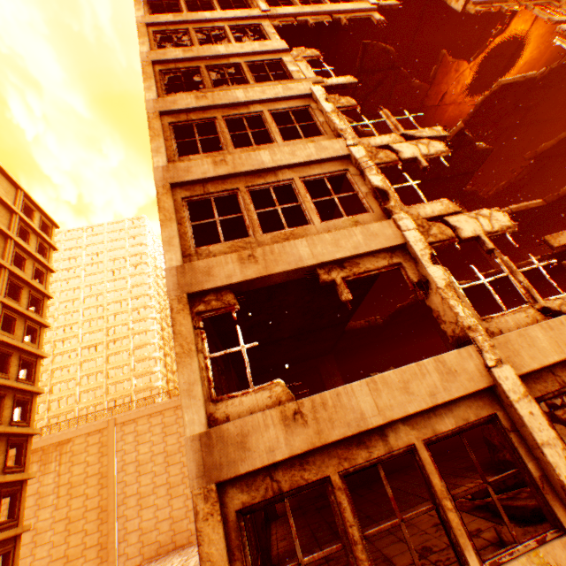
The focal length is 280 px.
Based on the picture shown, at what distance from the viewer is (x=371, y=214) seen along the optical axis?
6.57 meters

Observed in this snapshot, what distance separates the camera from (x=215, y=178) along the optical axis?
684cm

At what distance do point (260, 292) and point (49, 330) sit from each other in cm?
7293

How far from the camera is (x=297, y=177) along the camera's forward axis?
23.2ft

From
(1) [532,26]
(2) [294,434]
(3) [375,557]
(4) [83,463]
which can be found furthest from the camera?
(4) [83,463]

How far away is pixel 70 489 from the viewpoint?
39438mm

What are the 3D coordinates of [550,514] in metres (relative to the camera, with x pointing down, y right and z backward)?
(3.25, 3.76, -3.98)

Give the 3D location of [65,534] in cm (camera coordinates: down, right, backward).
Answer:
(3301, -2860, -3712)

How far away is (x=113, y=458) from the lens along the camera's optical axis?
41188mm

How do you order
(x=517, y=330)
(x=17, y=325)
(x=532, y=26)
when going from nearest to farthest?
1. (x=517, y=330)
2. (x=532, y=26)
3. (x=17, y=325)

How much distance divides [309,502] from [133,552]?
134ft

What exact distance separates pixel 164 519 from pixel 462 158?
169 ft

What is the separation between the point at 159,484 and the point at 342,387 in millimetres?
48297

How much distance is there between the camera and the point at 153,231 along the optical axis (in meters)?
79.9

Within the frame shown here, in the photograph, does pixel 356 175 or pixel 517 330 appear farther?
pixel 356 175

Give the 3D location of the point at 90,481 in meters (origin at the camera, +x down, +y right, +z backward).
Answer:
(28.04, -27.17, -39.97)

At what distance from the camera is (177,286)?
5289 mm

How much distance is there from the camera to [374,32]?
53.2ft

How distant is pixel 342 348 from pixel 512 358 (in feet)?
32.3

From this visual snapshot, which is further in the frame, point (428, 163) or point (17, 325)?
point (17, 325)

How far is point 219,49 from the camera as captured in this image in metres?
9.99

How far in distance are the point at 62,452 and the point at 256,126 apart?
177 feet
